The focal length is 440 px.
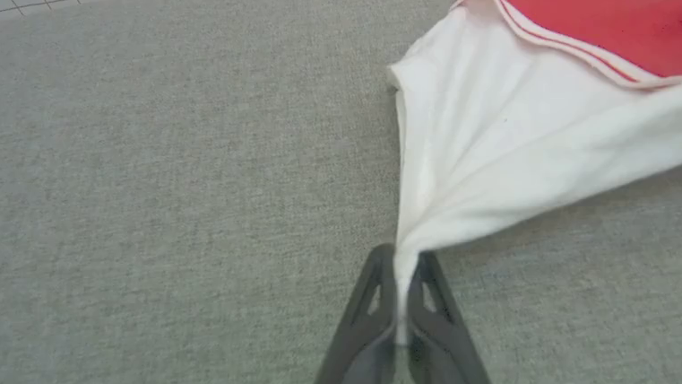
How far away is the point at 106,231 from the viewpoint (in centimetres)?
15.0

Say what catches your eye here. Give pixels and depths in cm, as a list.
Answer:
- shirt [617,19]: 18.0 cm

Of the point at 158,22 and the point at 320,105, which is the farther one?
the point at 158,22

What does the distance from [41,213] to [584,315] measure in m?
0.18

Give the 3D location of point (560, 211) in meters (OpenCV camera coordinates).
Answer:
(0.068, 0.006, 0.129)

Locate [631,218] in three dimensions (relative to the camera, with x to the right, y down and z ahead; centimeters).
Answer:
(8.9, 0.8, 12.4)

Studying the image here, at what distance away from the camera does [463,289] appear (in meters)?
0.12

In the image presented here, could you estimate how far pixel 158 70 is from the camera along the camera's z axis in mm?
206

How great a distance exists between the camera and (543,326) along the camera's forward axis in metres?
0.11

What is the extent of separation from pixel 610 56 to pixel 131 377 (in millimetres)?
191

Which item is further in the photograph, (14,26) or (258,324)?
(14,26)

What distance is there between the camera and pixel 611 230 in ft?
0.40

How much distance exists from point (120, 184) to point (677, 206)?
186mm

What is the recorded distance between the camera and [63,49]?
235mm

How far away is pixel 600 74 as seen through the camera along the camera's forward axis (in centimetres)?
15.3

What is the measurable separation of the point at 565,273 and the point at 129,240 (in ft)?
0.44

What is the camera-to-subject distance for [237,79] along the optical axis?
19.2 cm

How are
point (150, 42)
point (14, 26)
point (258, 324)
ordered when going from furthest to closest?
point (14, 26), point (150, 42), point (258, 324)
